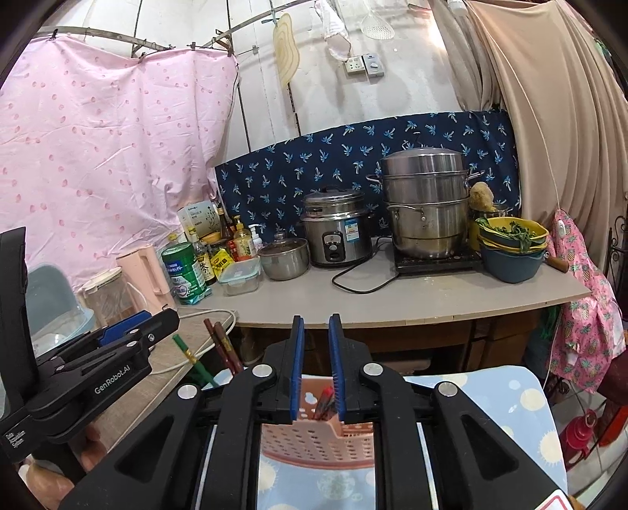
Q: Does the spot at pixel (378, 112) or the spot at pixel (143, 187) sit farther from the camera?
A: The spot at pixel (378, 112).
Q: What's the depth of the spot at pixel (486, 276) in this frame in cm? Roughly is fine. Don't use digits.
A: Sixty centimetres.
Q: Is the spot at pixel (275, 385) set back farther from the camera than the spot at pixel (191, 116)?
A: No.
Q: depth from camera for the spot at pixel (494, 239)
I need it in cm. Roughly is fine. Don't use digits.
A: Fifty-three centimetres.
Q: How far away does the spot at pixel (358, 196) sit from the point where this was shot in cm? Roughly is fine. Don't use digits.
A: Eighty-three centimetres.
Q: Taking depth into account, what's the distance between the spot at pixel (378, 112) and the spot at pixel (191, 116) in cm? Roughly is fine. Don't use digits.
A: Eighty-six centimetres.
